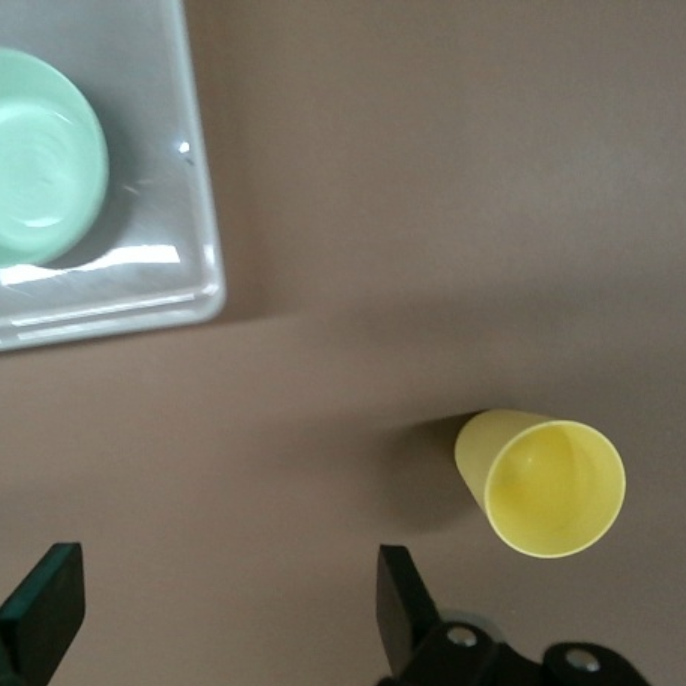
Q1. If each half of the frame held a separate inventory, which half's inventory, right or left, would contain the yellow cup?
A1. Right.

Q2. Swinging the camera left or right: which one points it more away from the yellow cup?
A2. Left.

